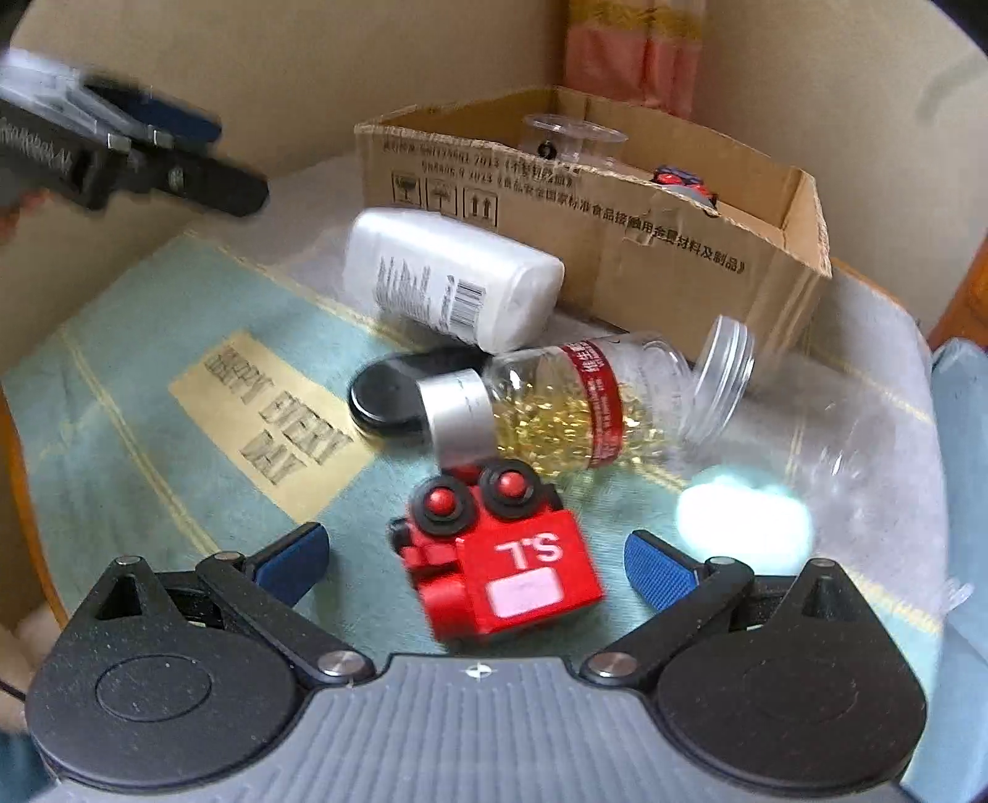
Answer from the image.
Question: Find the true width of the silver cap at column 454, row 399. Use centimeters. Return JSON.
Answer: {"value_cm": 2.0}

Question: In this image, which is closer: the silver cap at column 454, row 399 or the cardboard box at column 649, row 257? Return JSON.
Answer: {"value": "silver cap"}

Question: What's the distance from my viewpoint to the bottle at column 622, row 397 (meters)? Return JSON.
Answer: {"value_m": 0.143}

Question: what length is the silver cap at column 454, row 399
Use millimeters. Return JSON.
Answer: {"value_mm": 30}

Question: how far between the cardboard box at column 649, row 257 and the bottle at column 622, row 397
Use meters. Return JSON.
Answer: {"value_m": 0.080}

